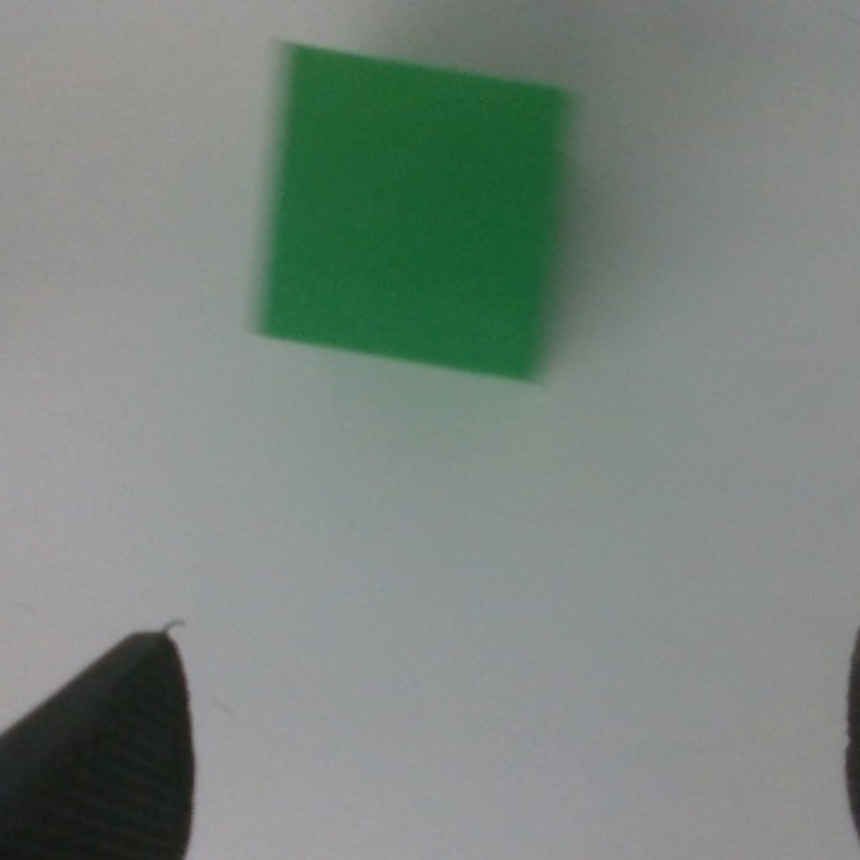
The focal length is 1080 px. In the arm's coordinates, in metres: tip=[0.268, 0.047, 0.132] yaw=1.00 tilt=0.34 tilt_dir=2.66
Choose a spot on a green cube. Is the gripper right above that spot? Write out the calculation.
Green cube: at (414, 211)
Going straight down, the gripper lands at: (526, 541)
Gap right in the picture ≈ -0.016 m
Gap up in the picture ≈ 0.065 m
Picture right, in the arm's axes = (cos(yaw), sin(yaw)) = (cos(1.00), sin(1.00)) = (0.540, 0.841)
Picture up, in the arm's axes = (-sin(yaw), cos(yaw)) = (-0.841, 0.540)
Move = gap right × picture right + gap up × picture up = -0.016 × (0.540, 0.841) + 0.065 × (-0.841, 0.540) = (-0.063, 0.022) m
New position = tip + move = (0.268, 0.047) + (-0.063, 0.022) = (0.205, 0.069) m
Distance to move = √((-0.063)² + 0.022²) = 0.067 m
Lined up (within 0.02 m)? 0.067 ≥ 0.02, so no
